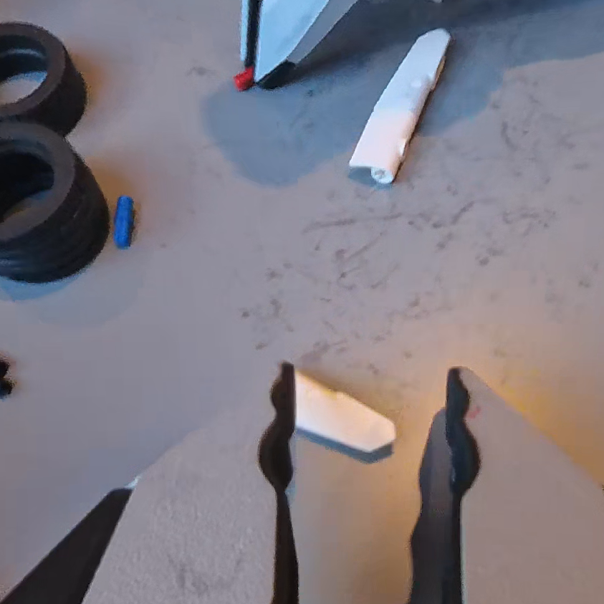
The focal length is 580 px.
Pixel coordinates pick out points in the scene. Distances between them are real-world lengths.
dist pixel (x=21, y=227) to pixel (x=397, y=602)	0.147 m
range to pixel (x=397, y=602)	0.136 m
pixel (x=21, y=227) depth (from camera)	0.181 m
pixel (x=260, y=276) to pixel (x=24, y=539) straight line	0.101 m
